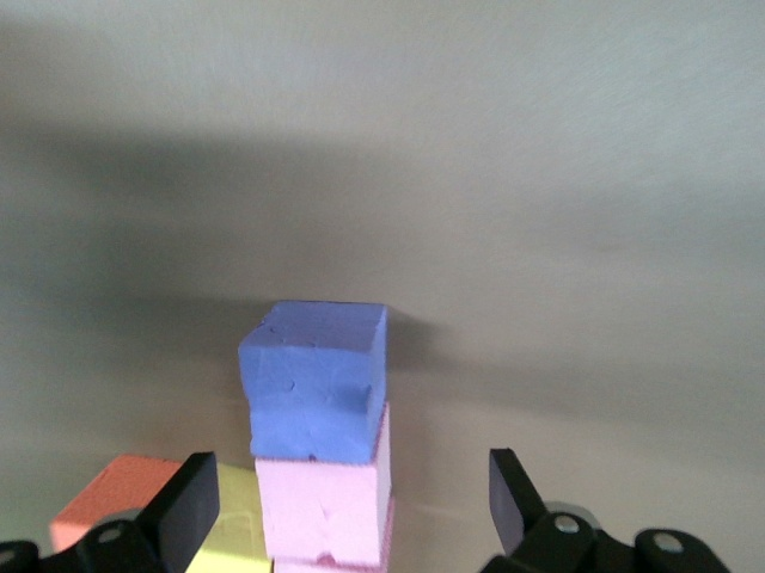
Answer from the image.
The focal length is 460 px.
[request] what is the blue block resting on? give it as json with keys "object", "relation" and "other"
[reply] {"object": "blue block", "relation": "on", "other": "pink block"}
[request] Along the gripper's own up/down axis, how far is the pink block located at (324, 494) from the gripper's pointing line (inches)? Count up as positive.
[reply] -1.9
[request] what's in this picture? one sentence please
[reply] a few colored foam-like blocks, some of them stacked, sit between two black gripper fingers against a plain pale grey surface.
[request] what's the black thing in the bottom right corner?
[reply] a black gripper finger
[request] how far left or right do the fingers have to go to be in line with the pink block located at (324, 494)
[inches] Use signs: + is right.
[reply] -0.7
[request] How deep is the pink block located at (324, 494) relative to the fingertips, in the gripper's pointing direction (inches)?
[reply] 2.3
